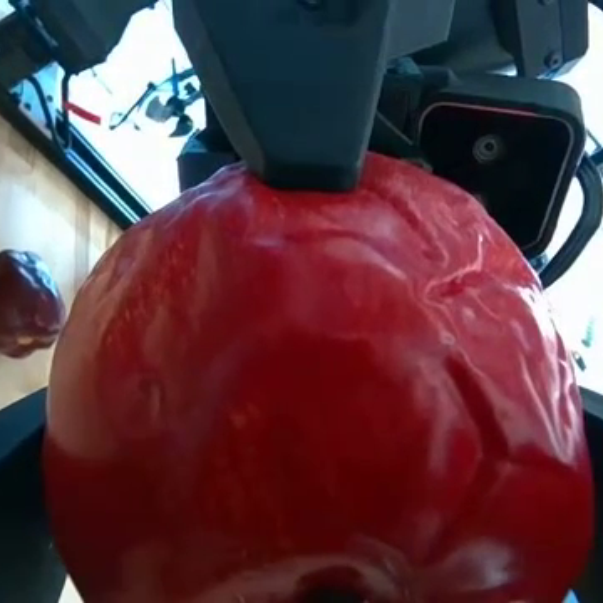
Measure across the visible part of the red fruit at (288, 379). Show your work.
Real span ~ 6.8 cm
Opposite edges: (51, 379), (573, 379)
Apparent span = 573 - 51 = 522 px
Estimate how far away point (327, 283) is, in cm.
6.2
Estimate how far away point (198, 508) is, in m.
0.062
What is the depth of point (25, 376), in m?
0.455
